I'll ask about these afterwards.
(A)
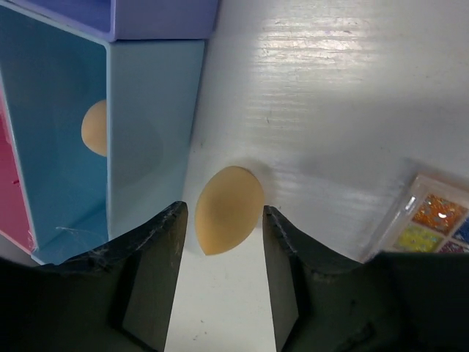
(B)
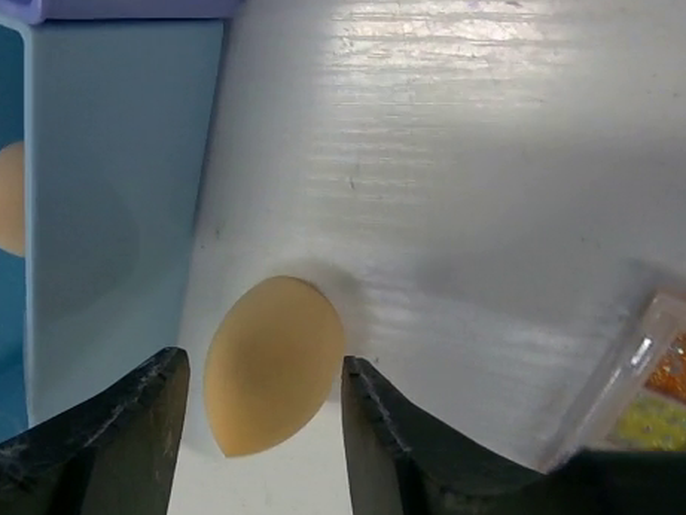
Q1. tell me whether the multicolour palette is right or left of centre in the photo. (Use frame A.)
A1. Right.

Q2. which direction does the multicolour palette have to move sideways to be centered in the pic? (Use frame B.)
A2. Left.

